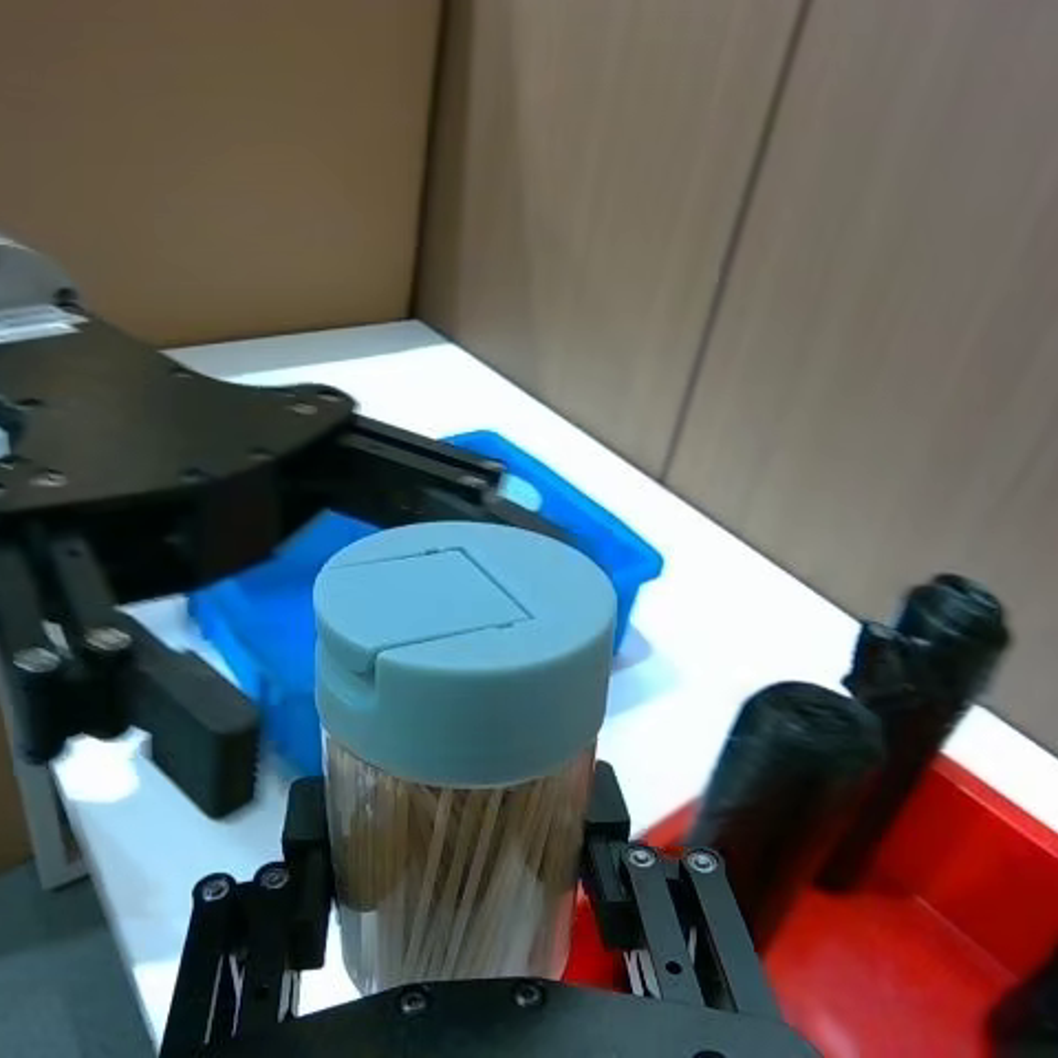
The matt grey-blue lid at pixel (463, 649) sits 0.116 meters from the camera.
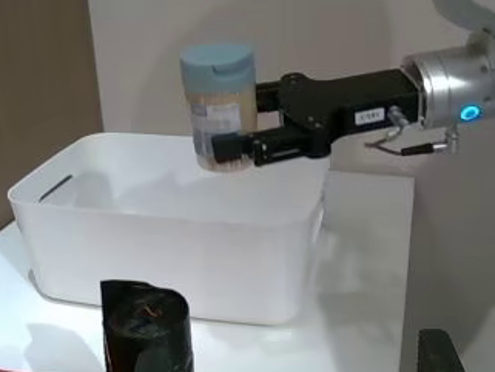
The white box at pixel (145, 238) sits 0.547 meters from the camera.
